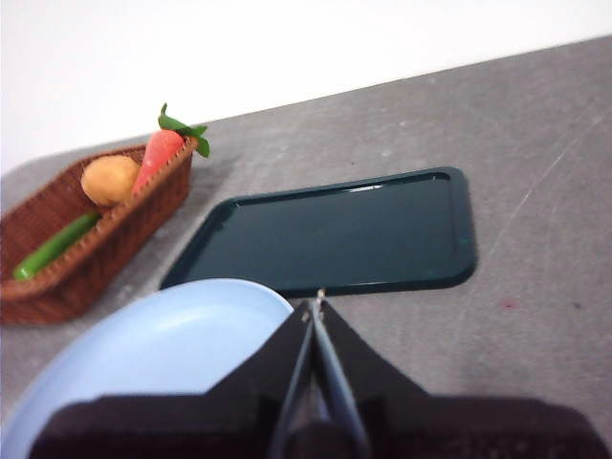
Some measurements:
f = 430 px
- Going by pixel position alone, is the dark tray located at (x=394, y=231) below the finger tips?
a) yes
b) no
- b
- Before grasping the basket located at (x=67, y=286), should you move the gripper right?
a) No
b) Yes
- a
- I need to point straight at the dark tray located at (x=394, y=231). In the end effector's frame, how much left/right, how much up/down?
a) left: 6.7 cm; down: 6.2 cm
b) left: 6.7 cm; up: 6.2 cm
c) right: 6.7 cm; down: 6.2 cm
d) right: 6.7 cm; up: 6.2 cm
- c
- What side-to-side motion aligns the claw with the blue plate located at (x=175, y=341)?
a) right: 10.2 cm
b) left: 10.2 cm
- b
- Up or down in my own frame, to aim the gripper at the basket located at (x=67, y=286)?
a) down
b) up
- a
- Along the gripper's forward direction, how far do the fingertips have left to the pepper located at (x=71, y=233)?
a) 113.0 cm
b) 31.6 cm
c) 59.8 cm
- b
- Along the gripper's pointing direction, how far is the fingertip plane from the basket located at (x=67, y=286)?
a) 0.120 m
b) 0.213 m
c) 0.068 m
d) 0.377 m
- b
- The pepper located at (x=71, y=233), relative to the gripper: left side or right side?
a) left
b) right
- a
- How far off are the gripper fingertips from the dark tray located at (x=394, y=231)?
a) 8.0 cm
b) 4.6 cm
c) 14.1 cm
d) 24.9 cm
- d
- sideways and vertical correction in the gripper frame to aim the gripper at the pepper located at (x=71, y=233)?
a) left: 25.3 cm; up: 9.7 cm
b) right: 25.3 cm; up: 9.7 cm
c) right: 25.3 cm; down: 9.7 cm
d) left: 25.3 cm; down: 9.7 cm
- d
